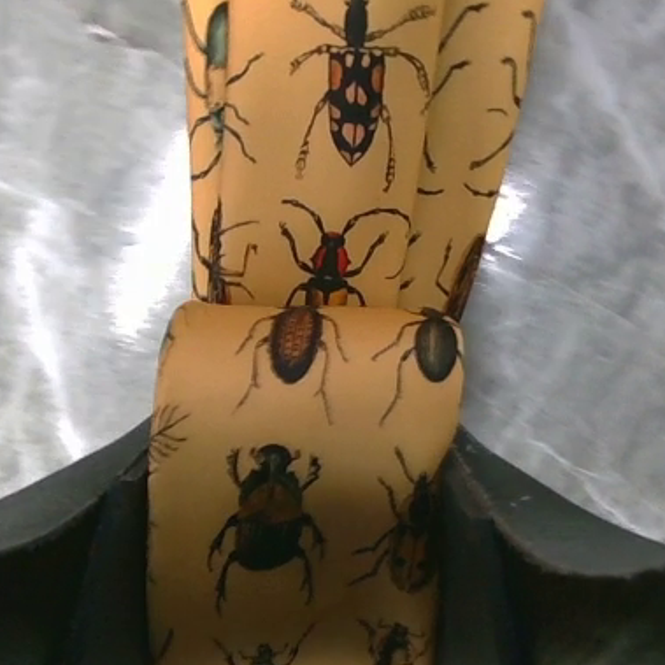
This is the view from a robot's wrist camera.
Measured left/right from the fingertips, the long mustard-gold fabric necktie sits 1 cm to the right.
